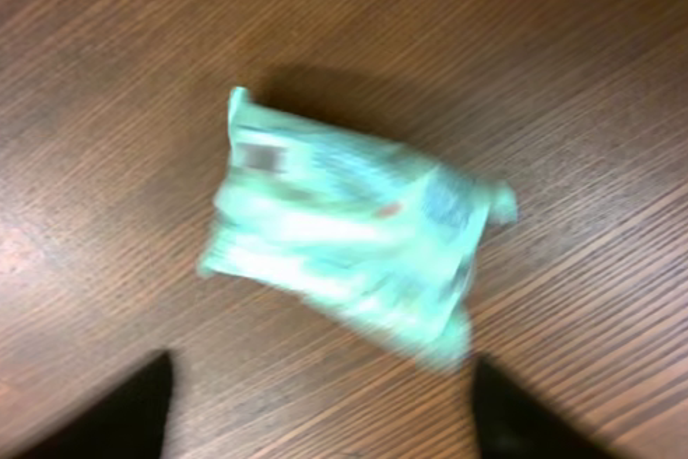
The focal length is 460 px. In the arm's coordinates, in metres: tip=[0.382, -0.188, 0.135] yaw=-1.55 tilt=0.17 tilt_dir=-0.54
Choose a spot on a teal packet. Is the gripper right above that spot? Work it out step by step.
Teal packet: at (351, 220)
Where the gripper would land: (300, 216)
Gap right in the picture ≈ 0.022 m
Gap up in the picture ≈ -0.002 m
Picture right, in the arm's axes = (cos(yaw), sin(yaw)) = (cos(-1.55), sin(-1.55)) = (0.021, -1.000)
Picture up, in the arm's axes = (-sin(yaw), cos(yaw)) = (1.000, 0.021)
Move = gap right · picture right + gap up · picture up = 0.022 · (0.021, -1.000) + (-0.002) · (1.000, 0.021) = (-0.002, -0.022) m
Target = tip + move = (0.382, -0.188) + (-0.002, -0.022) = (0.380, -0.210) m
Length of the move = √((-0.002)² + (-0.022)²) = 0.022 m
Lined up (within 0.02 m)? 0.022 ≥ 0.02, so no
